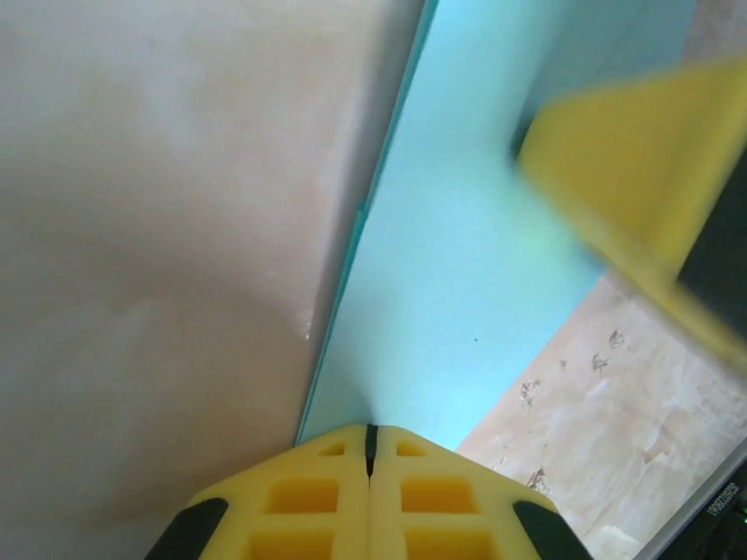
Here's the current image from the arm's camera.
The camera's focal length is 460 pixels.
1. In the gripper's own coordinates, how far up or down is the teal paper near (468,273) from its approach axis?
3.0 centimeters up.
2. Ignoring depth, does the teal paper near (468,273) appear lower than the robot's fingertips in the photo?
No.
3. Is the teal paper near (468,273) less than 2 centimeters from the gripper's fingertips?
No.
